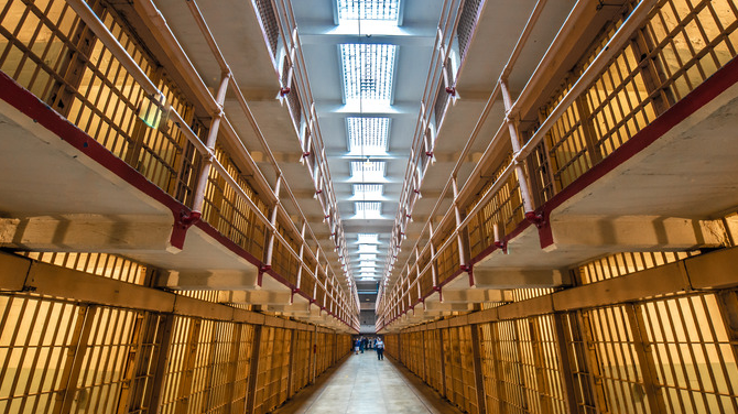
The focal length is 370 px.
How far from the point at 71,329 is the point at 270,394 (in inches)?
323

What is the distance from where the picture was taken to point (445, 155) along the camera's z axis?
781 cm

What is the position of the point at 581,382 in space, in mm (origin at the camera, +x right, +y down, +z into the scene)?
(3023, 2501, 5207)

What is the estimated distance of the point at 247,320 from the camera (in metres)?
8.58

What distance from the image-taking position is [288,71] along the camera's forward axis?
6.44 metres

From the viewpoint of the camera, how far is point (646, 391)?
4.10m

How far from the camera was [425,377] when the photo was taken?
16542 mm

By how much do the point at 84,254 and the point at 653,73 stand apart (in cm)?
598

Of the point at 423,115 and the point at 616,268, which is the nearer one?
the point at 616,268

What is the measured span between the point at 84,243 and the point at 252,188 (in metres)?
4.50

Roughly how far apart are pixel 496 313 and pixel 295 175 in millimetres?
5855

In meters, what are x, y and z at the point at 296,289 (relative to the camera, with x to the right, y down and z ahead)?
(-1.55, 1.76, 7.91)

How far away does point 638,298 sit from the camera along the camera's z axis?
4.00 meters

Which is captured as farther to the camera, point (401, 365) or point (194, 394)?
point (401, 365)

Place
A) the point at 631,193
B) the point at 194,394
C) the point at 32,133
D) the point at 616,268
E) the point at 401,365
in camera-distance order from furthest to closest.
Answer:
the point at 401,365 > the point at 194,394 > the point at 616,268 > the point at 631,193 > the point at 32,133

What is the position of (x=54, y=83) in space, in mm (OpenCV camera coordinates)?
(-2332, -921, 2733)

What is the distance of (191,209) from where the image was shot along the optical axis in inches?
140

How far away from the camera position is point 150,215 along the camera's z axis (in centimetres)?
329

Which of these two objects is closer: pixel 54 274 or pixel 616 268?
pixel 54 274

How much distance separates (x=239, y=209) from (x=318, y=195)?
3.61 meters

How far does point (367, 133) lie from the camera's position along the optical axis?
12415 mm

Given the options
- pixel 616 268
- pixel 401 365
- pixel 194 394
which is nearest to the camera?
pixel 616 268

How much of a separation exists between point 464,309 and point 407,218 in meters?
3.64
